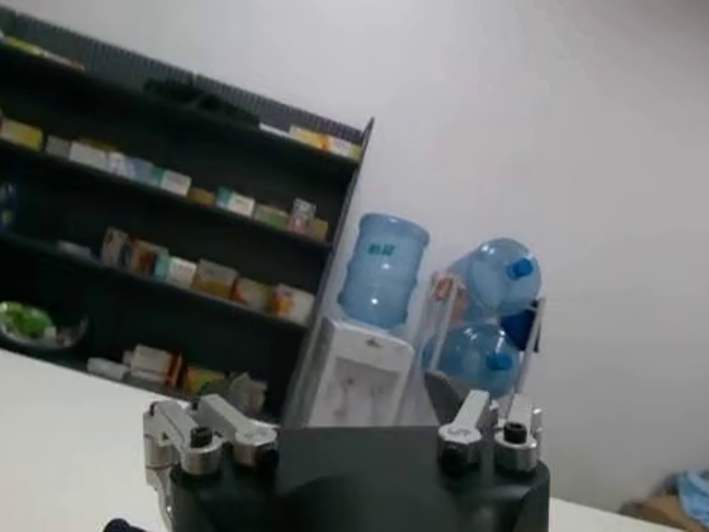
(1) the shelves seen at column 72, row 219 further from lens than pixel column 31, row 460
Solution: yep
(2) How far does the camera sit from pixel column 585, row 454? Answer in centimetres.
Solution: 221.0 centimetres
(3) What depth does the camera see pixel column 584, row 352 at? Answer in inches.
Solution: 86.5 inches
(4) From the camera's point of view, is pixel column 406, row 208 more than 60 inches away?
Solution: yep
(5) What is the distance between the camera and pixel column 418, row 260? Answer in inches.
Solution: 69.9 inches
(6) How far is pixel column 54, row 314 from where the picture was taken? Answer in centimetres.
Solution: 177.5 centimetres
